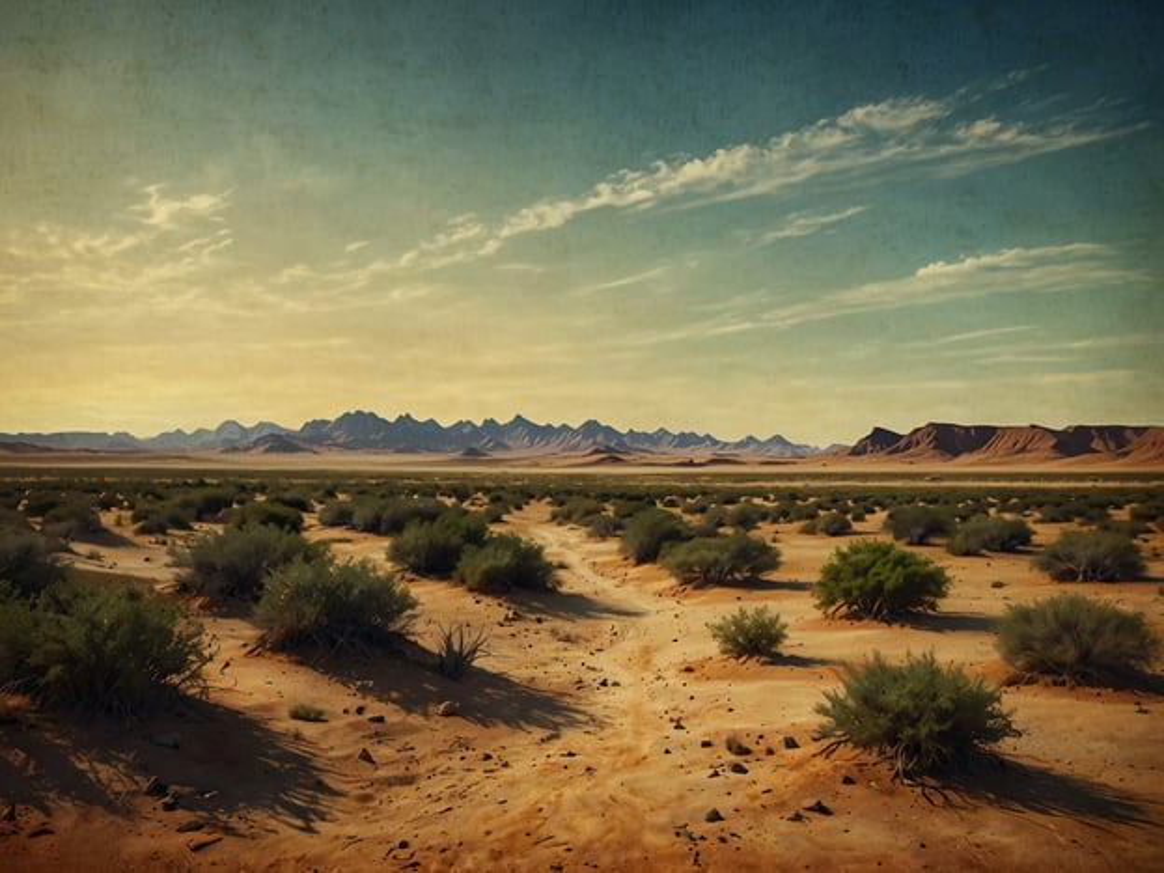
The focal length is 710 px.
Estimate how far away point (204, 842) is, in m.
5.680
